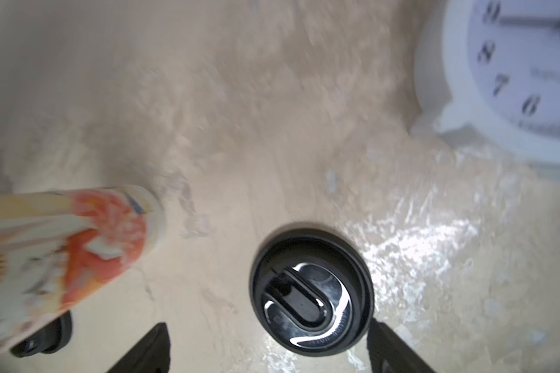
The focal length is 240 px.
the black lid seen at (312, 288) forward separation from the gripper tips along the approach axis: 6 cm
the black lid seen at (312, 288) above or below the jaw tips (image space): above
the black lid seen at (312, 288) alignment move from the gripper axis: 3 cm right, then 3 cm down
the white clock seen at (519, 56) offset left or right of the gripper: 11 cm right
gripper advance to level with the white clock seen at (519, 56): 6 cm
